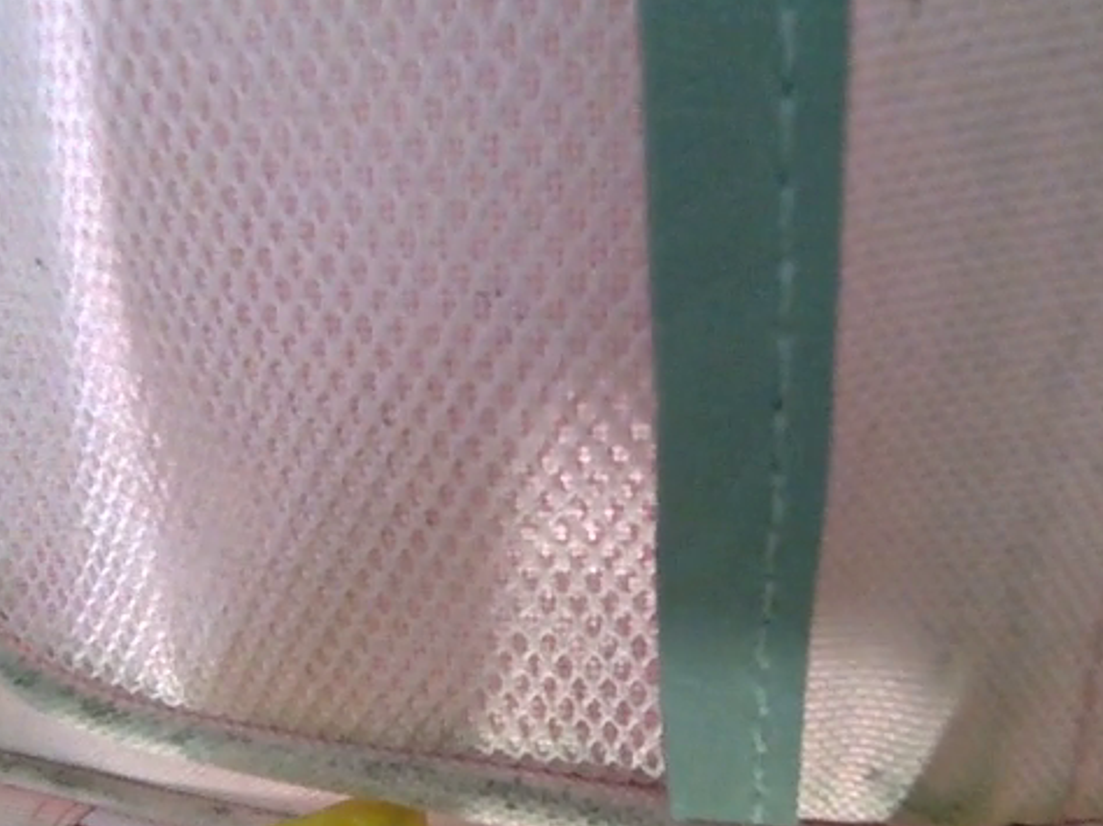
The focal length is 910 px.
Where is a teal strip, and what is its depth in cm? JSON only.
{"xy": [743, 19], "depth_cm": 4.8}
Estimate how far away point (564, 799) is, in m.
0.070
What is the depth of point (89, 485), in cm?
7.3
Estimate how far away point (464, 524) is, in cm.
6.4
